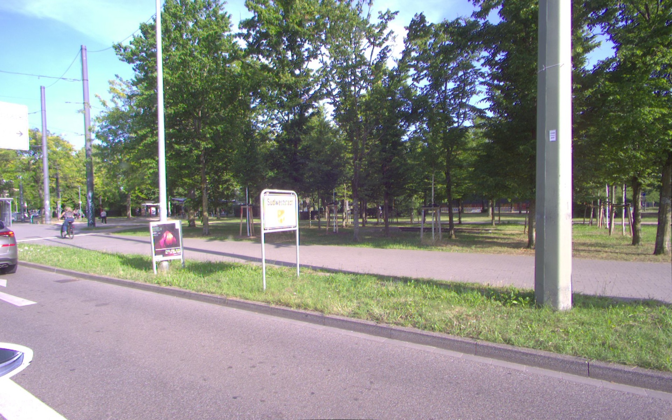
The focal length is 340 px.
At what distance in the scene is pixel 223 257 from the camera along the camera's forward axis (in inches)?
391

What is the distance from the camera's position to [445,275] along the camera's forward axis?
687 cm

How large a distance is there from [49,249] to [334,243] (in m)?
10.8

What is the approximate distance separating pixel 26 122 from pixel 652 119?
880 inches

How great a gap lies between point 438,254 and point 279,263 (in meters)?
4.33

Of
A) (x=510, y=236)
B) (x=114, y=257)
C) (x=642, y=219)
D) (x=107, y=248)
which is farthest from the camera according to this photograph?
(x=510, y=236)

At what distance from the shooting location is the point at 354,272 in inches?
290

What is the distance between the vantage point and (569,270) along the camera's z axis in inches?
179

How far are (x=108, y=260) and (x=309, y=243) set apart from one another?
6.24m

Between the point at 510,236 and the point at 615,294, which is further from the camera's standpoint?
the point at 510,236

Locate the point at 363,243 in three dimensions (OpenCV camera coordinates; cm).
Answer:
(97, 93, 1229)

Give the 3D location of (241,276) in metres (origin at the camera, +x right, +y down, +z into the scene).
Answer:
(-1.97, 1.20, 7.13)

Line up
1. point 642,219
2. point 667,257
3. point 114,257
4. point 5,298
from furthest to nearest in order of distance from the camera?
point 642,219, point 114,257, point 667,257, point 5,298

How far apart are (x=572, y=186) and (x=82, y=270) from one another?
10.9m

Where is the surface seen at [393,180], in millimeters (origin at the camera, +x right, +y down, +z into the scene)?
(2614, -1597, 15657)

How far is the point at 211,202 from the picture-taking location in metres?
21.3

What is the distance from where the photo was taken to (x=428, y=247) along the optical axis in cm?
1080

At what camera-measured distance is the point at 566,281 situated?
14.9 ft

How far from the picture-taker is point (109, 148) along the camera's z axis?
73.4ft

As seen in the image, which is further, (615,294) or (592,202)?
(592,202)

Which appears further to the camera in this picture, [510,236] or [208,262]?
[510,236]

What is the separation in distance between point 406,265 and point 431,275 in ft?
3.82

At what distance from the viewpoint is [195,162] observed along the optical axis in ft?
59.4
